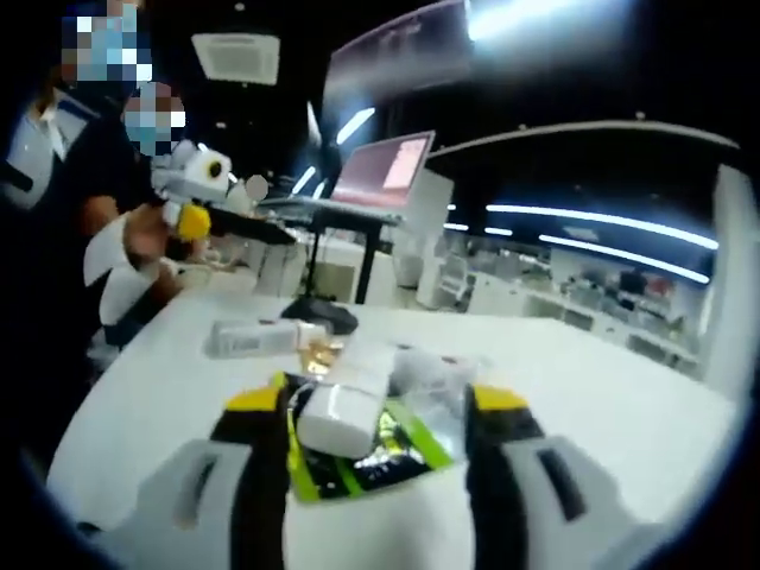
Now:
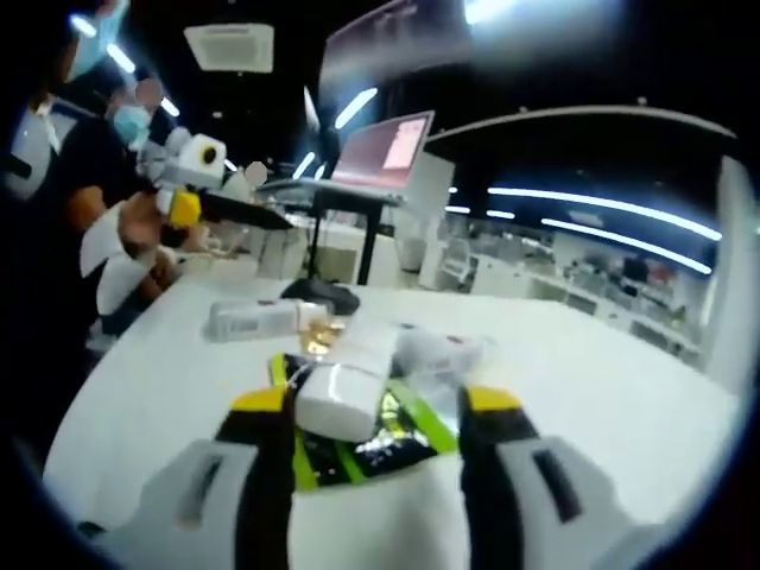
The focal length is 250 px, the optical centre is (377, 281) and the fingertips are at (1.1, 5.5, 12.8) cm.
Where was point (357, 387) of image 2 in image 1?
[356, 406]
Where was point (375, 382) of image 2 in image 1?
[373, 402]
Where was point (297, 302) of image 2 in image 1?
[297, 322]
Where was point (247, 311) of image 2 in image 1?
[249, 330]
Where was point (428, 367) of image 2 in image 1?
[423, 386]
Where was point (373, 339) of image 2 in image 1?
[371, 358]
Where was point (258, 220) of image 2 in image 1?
[259, 234]
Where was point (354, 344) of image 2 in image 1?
[352, 364]
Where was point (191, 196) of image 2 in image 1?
[201, 210]
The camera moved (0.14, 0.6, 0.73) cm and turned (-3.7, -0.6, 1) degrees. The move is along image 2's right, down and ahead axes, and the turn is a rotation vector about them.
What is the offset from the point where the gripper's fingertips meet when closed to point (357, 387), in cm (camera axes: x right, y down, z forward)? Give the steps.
Same point in image 1: (356, 406)
Lens distortion: small
With the camera's turn undone = (356, 406) rotated by (3.7, 0.6, -1) degrees = (361, 387)
Disparity in x = 361 - 357 = 4 px, too small to triangulate
Depth: about 12.3 cm
Right of the camera: about -1.0 cm
Down from the camera: about 5.6 cm
From the fingertips = (right, down, depth) - fingertips = (-1.0, 5.6, 12.3) - (1.1, 5.5, 12.8) = (-2.1, 0.1, -0.5) cm
Between the fingers? maybe
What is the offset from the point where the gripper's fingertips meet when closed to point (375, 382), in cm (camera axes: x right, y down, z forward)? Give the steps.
Same point in image 1: (373, 402)
Lens distortion: small
With the camera's turn undone = (373, 402) rotated by (3.7, 0.6, -1) degrees = (378, 383)
Disparity in x = 378 - 375 = 3 px, too small to triangulate
Depth: about 13.4 cm
Right of the camera: about -0.1 cm
Down from the camera: about 5.8 cm
From the fingertips = (right, down, depth) - fingertips = (-0.1, 5.8, 13.4) - (1.1, 5.5, 12.8) = (-1.2, 0.3, 0.6) cm
Between the fingers? maybe
